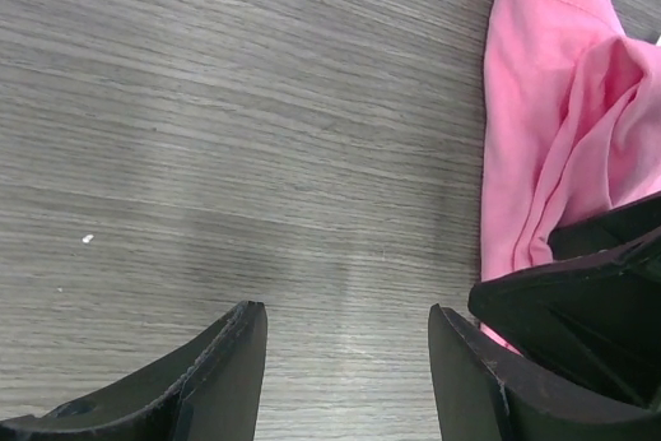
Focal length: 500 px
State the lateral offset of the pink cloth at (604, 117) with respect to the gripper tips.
It's 0.104 meters right.
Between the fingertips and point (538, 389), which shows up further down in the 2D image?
In the 2D image, point (538, 389) appears further down.
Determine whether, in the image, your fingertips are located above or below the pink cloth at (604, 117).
In the image, the fingertips are below the pink cloth at (604, 117).
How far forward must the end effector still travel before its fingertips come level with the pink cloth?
0.089 meters along the approach axis.
